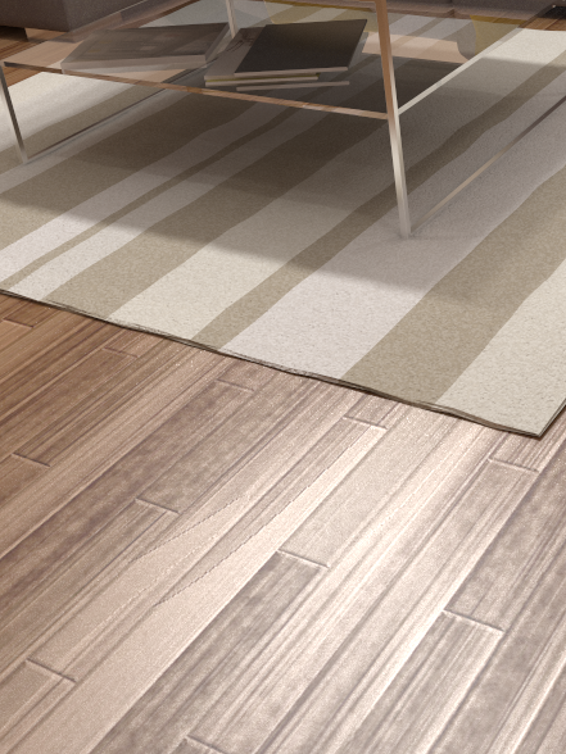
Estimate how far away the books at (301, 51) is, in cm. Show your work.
Edges: (235, 73), (367, 21)
Physical size ≈ 31.4 cm
Apparent size = √((367 - 235)² + (73 - 21)²) = 142 px
Focal length ≈ 1140 px
Distance from the camera = focal length · physical size / apparent size = 1140 · 31.4 / 142 = 252.1 cm
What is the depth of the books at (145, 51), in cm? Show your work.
Edges: (69, 53), (228, 44)
Physical size ≈ 37.0 cm
Apparent size = √((228 - 69)² + (53 - 44)²) = 159 px
Distance from the camera = focal length · physical size / apparent size = 1140 · 37.0 / 159 = 265.3 cm
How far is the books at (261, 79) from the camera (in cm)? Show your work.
Edges: (204, 80), (319, 79)
Physical size ≈ 25.6 cm
Apparent size = √((319 - 204)² + (80 - 79)²) = 115 px
Distance from the camera = focal length · physical size / apparent size = 1140 · 25.6 / 115 = 253.8 cm
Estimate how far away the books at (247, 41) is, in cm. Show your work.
Edges: (204, 80), (321, 72)
Physical size ≈ 26.2 cm
Apparent size = √((321 - 204)² + (80 - 72)²) = 117 px
Distance from the camera = focal length · physical size / apparent size = 1140 · 26.2 / 117 = 255.3 cm
